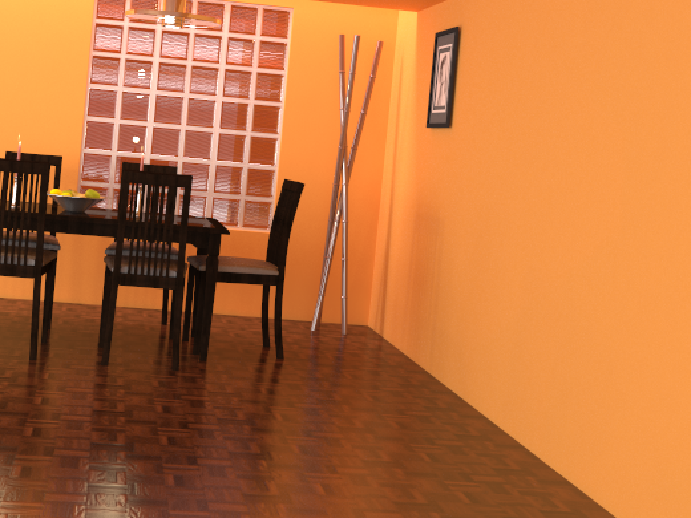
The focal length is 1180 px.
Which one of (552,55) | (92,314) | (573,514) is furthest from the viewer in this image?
(92,314)

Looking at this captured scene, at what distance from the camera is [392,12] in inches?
256

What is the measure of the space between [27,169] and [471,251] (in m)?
1.83

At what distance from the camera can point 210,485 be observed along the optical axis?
3289 mm

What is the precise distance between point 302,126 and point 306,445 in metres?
2.93

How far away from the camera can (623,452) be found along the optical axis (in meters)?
3.42

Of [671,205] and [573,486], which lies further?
[573,486]

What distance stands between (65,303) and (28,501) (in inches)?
134

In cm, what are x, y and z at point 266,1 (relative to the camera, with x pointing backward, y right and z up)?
(-635, -43, 140)

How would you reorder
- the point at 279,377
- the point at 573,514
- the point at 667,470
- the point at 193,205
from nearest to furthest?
the point at 667,470 → the point at 573,514 → the point at 279,377 → the point at 193,205

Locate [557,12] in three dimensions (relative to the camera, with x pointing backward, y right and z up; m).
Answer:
(-4.14, 0.74, 0.86)

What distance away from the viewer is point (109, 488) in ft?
10.4

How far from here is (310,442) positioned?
3889 millimetres

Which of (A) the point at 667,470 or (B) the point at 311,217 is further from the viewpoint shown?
(B) the point at 311,217

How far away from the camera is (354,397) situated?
4.68 m

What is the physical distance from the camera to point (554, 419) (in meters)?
3.93

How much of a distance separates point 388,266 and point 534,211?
2.12 meters

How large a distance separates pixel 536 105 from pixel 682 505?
1.69 meters

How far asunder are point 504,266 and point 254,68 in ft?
7.98

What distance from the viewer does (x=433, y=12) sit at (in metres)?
5.77

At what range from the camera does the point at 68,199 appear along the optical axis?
5101 millimetres

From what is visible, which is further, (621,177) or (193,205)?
(193,205)

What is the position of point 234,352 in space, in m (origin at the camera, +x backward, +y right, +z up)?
(-5.37, -0.51, -0.42)
